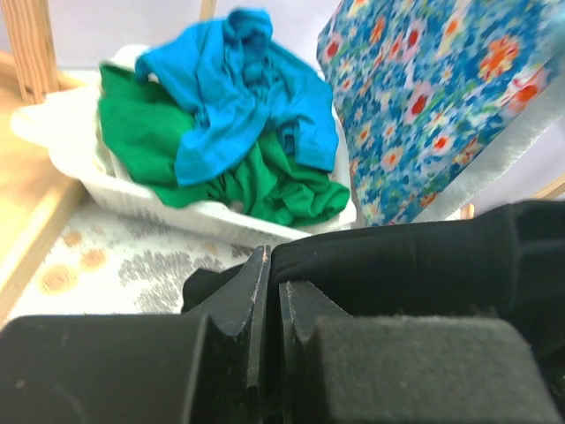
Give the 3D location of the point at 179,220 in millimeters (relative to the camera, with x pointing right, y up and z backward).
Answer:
(-118, -6, -425)

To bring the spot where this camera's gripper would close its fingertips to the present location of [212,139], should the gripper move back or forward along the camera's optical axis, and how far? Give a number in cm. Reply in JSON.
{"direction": "forward", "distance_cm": 19.1}

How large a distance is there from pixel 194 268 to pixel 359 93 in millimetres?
354

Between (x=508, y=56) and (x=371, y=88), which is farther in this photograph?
(x=371, y=88)

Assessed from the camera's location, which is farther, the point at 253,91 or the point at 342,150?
the point at 342,150

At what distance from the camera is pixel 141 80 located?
39.5 centimetres

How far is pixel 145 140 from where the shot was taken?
14.10 inches

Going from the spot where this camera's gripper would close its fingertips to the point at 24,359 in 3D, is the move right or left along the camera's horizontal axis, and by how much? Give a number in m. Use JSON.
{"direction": "left", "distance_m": 0.022}

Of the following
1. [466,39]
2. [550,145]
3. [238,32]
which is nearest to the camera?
[466,39]

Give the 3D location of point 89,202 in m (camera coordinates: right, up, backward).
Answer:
(-0.240, 0.016, -0.445)

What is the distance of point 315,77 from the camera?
458 millimetres

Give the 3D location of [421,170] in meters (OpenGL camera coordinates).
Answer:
(0.156, 0.048, -0.369)

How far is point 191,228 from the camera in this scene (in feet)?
1.472

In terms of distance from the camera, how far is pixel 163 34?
0.625 meters

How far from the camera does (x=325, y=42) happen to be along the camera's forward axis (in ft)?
2.021

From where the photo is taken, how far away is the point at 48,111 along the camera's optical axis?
14.26 inches

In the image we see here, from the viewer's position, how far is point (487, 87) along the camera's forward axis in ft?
1.042

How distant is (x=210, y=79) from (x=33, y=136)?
19.1 centimetres

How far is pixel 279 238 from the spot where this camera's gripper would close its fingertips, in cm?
26.7

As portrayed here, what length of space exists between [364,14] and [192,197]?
416 mm

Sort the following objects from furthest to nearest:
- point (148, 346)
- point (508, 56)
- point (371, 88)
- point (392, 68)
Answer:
point (371, 88)
point (392, 68)
point (508, 56)
point (148, 346)

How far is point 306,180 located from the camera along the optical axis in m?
0.409

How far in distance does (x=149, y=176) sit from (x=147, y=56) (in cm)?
13.5

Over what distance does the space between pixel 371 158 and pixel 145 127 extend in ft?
0.936

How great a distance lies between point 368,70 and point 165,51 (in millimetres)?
295

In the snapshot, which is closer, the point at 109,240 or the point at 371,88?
the point at 109,240

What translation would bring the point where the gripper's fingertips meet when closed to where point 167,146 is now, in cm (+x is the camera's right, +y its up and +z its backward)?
(-10.8, 8.8, -20.0)
